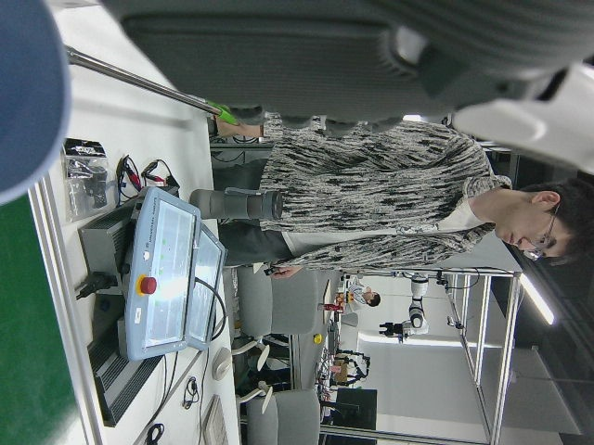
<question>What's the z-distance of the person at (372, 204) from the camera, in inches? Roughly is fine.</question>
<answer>44 in.</answer>
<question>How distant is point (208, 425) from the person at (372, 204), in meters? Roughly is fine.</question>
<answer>0.75 m.</answer>
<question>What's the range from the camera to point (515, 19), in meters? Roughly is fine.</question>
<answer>0.07 m.</answer>
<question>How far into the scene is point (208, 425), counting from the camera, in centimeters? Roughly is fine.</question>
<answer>117 cm.</answer>
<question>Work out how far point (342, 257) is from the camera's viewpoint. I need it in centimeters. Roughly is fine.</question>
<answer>121 cm.</answer>
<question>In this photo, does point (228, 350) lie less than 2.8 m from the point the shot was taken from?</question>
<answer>Yes.</answer>
